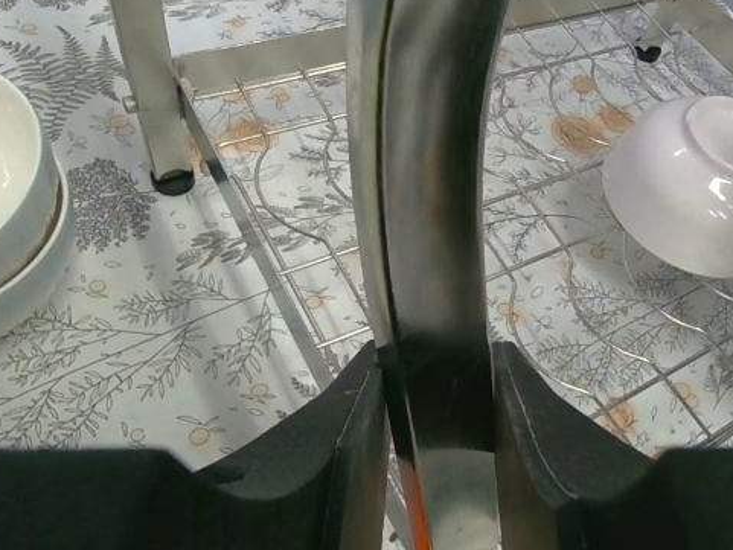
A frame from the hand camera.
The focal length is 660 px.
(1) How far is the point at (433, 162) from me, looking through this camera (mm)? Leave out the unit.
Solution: 98
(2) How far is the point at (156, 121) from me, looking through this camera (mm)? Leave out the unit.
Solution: 333
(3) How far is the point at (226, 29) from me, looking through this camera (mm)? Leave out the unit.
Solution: 464
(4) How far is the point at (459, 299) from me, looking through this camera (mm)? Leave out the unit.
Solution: 114
